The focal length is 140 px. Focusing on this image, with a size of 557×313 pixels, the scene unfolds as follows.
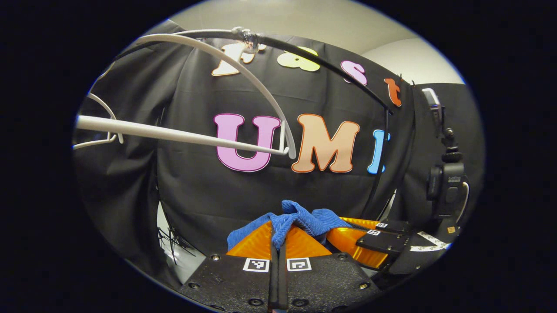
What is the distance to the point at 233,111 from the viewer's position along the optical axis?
0.55 m

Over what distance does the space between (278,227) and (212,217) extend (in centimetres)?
64.0

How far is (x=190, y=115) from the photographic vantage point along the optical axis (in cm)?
53.1

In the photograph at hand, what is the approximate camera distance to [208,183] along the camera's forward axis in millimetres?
569

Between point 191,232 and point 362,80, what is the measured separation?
1414mm

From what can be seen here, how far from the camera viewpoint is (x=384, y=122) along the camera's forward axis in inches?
23.70

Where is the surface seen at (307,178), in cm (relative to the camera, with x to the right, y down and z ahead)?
(13.2, 9.6, 60.7)

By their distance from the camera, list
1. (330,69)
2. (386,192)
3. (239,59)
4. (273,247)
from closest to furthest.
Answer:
(273,247) → (330,69) → (239,59) → (386,192)

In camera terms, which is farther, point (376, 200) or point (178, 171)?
point (376, 200)

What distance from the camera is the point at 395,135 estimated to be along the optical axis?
0.65 m

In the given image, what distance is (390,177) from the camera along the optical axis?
2.124ft

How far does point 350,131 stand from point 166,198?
1017 millimetres

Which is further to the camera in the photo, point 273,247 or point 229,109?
point 229,109

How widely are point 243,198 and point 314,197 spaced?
337mm

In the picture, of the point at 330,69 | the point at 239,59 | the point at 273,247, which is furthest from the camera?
the point at 239,59

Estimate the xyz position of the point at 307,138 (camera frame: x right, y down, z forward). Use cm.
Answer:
(11.7, -9.6, 55.4)

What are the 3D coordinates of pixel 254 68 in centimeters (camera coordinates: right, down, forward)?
(-11.2, -48.9, 52.3)

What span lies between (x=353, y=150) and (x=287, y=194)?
15.60 inches

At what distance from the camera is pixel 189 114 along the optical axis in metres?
0.53

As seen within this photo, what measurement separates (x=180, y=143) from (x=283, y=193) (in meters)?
0.55

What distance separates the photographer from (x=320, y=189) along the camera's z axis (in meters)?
0.63

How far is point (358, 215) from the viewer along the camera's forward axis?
2.279ft

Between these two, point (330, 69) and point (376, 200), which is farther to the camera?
point (376, 200)
